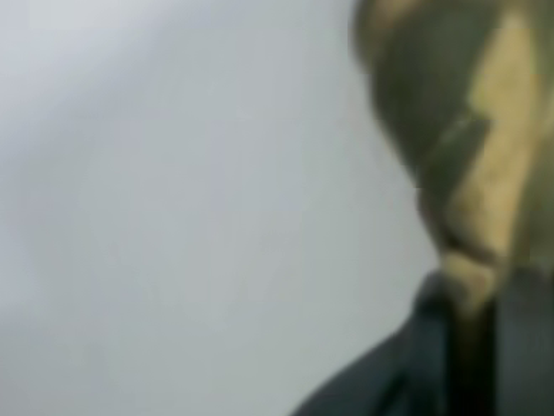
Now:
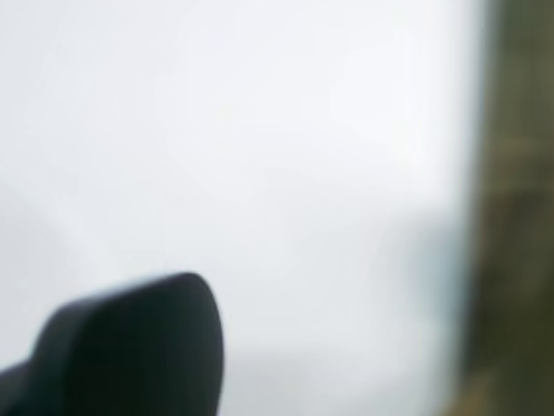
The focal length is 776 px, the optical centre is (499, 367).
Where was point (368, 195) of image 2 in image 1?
out of view
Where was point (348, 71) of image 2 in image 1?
out of view
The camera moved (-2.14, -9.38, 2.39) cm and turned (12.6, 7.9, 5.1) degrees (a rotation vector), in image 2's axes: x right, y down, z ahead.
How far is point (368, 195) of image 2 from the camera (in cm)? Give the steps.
Same point in image 1: out of view, so can't triangulate
Depth ≈ 19.9 cm
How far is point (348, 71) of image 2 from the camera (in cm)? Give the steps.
Same point in image 1: out of view, so can't triangulate
Depth ≈ 20.1 cm
